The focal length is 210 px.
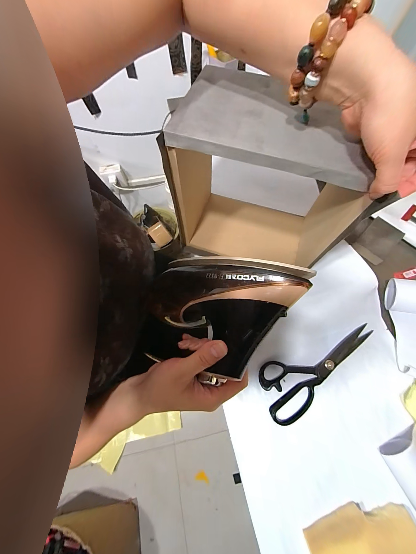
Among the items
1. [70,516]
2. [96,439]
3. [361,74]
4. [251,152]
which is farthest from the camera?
[70,516]

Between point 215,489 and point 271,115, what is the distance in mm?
1254

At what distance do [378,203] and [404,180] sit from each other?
0.03 m

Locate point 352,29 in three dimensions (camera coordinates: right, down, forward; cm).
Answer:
(11.5, -19.7, 16.9)

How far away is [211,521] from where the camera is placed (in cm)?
83.7

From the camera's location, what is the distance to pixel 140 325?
0.34m

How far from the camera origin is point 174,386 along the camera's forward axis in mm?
224

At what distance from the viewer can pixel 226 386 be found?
0.23 metres

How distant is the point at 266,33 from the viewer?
0.20m

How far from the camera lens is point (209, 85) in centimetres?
29.1

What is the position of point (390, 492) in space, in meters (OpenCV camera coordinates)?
(0.276, 0.326, 0.320)

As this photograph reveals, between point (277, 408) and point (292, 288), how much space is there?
10.44 inches

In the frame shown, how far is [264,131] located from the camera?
254mm

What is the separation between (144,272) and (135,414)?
184 mm

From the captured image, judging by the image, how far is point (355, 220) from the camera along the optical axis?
0.901 ft

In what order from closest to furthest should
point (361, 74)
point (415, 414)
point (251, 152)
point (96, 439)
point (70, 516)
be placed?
1. point (361, 74)
2. point (251, 152)
3. point (96, 439)
4. point (415, 414)
5. point (70, 516)

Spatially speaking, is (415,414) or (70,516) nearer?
(415,414)

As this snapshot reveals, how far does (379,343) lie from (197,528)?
1025mm

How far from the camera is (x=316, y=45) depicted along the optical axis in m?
0.18

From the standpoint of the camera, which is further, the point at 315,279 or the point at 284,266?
the point at 315,279

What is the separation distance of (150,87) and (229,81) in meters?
0.58

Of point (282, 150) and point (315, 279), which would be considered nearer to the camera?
point (282, 150)

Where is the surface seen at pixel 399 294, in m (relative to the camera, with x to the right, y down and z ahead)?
(0.378, 0.035, 0.419)
